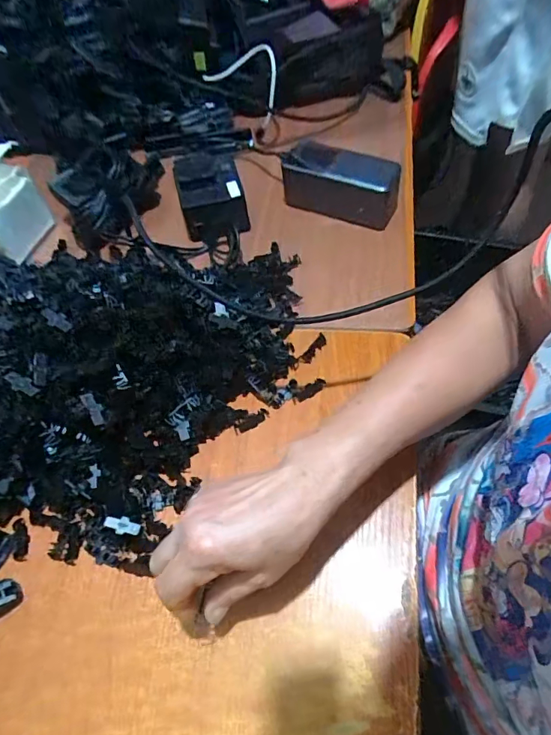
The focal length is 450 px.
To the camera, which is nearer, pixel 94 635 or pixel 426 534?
pixel 94 635

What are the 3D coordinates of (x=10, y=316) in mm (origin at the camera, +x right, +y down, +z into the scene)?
(-203, -28, 398)

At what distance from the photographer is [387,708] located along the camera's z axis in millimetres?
272

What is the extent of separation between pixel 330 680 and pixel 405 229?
19.19 inches

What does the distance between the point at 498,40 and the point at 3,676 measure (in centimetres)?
101.1

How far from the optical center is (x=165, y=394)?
1.358ft

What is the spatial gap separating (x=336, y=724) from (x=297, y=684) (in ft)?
0.128

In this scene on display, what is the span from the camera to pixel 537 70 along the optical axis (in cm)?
77.0

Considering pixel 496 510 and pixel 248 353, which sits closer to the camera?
pixel 496 510

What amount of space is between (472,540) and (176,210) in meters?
0.544

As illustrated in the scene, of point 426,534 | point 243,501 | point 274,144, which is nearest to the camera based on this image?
point 243,501

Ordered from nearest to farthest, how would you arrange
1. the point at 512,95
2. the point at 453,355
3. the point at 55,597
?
the point at 453,355
the point at 55,597
the point at 512,95

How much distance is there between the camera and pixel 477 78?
32.87 inches

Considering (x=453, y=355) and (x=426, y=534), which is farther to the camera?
(x=426, y=534)

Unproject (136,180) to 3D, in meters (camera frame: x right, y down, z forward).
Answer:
(-0.154, -0.202, 0.615)

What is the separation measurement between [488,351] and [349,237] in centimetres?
28.4

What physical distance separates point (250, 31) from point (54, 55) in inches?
10.63

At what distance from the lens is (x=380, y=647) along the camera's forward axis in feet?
0.970

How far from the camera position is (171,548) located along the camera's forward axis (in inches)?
11.00

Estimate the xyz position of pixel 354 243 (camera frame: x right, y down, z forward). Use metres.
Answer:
(0.101, -0.133, 0.563)

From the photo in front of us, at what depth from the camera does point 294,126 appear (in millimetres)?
678

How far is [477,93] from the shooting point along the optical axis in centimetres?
84.0

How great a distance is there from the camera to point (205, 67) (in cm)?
71.0
